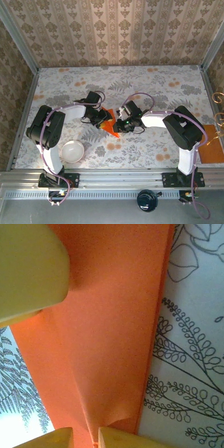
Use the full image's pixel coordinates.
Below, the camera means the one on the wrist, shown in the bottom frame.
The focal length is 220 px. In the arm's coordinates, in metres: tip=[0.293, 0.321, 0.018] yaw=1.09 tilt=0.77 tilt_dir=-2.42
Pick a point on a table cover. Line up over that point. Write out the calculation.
Table cover: pixel (219, 358)
Where the gripper would land: (91, 434)
Error right in the picture ≈ 0.044 m
Error up in the picture ≈ 0.039 m
Picture right, in the arm's axes = (cos(yaw), sin(yaw)) = (cos(1.09), sin(1.09)) = (0.462, 0.887)
Picture up, in the arm's axes = (-sin(yaw), cos(yaw)) = (-0.887, 0.462)
Move = error right × picture right + error up × picture up = 0.044 × (0.462, 0.887) + 0.039 × (-0.887, 0.462) = (-0.014, 0.057) m
Goal = tip + move = (0.293, 0.321) + (-0.014, 0.057) = (0.279, 0.378) m
Distance to move = √((-0.014)² + 0.057²) = 0.059 m
Lined up before the move (within 0.02 m)? 0.059 ≥ 0.02, so no
